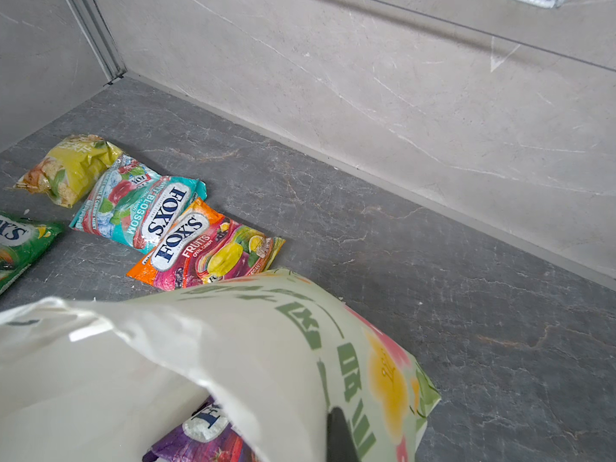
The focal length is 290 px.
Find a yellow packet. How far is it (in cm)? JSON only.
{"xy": [63, 176], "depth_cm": 40.7}
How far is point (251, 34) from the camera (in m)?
0.45
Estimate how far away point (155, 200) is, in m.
0.41
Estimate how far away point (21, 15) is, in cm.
50.9
